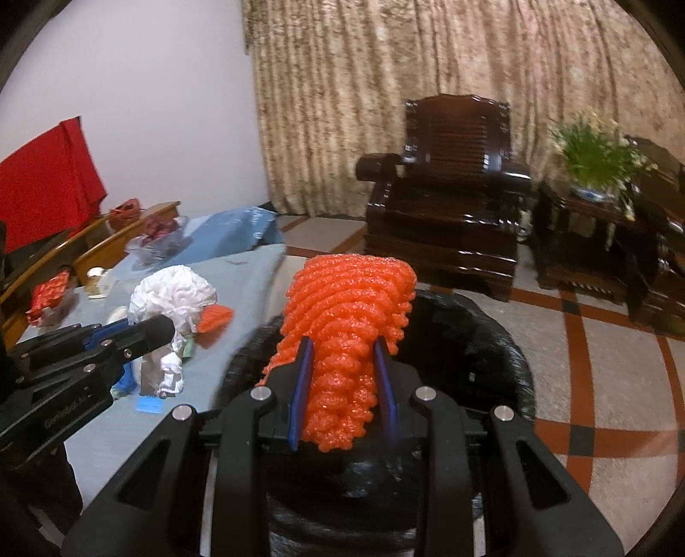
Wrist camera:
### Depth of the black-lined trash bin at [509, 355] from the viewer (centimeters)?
It's roughly 24 centimeters from the lens.

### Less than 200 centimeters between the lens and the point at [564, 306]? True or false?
True

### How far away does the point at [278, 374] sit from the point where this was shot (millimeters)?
The camera is 88 millimeters from the point at [278, 374].

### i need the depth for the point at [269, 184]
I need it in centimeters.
Estimated at 252 centimeters.

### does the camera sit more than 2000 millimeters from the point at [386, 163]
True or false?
False

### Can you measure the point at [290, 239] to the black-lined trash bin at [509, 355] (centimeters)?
Straight line: 190 centimeters.

